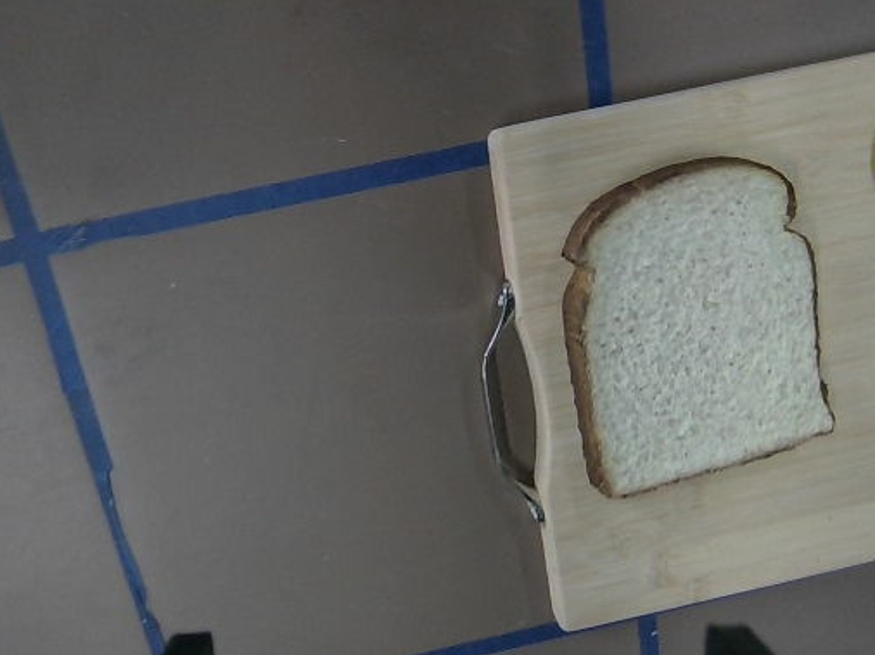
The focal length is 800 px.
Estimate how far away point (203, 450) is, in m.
0.36
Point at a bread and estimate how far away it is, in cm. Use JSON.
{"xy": [692, 294], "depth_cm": 33.2}
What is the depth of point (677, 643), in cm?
41.8
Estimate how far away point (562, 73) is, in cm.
32.4
